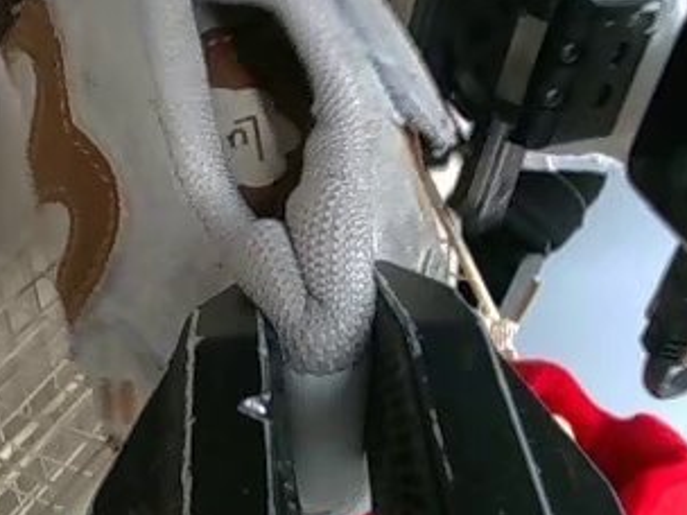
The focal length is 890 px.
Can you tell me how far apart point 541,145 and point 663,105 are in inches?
1.01

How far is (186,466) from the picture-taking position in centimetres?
6.5

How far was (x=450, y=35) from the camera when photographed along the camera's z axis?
207mm

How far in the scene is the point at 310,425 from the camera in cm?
8.9

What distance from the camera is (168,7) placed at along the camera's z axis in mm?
98

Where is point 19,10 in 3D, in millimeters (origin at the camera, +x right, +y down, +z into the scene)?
(-48, -36, 123)

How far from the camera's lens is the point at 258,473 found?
0.214ft

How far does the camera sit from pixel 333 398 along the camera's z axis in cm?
8.9

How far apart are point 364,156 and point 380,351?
2.3cm

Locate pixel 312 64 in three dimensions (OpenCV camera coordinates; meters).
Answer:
(-0.004, -0.023, 0.103)

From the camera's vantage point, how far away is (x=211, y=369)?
0.241 ft

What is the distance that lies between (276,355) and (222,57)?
0.042m

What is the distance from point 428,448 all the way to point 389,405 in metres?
0.011

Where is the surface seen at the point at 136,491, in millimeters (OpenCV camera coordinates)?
(-16, 18, 66)

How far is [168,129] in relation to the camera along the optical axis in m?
0.098

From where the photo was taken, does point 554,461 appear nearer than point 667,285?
Yes

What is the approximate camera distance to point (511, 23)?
0.195 meters

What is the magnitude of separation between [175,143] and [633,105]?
131 mm

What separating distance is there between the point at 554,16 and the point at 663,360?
0.086m
